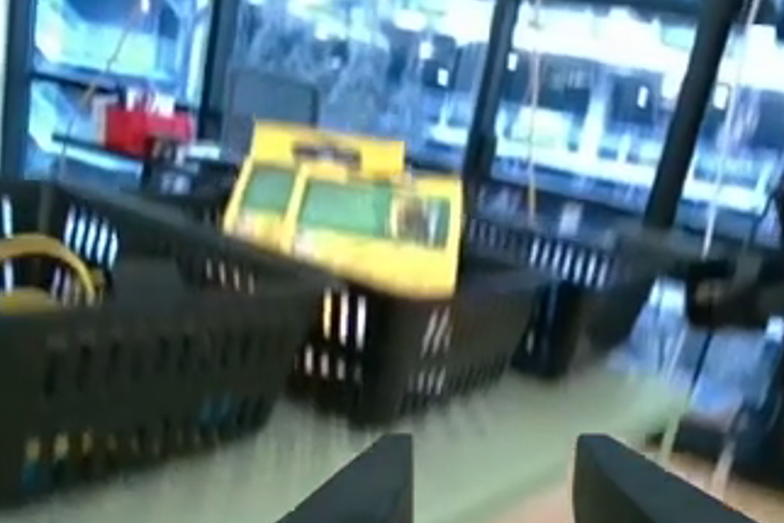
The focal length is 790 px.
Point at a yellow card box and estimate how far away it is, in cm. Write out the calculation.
Pixel: (283, 144)
Endpoints: (253, 141), (402, 158)
Size in pixels = √((402 - 253)² + (158 - 141)²) = 150 px
Real size ≈ 6.8 cm
Depth = focal length · real size / size in pixels = 790 · 6.8 / 150 = 35.8 cm
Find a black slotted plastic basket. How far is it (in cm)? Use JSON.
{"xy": [35, 402], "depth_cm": 16.7}
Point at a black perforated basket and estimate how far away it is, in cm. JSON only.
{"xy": [402, 353], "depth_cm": 25.1}
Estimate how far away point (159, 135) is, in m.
2.565
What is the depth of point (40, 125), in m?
4.502
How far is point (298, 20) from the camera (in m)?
3.819
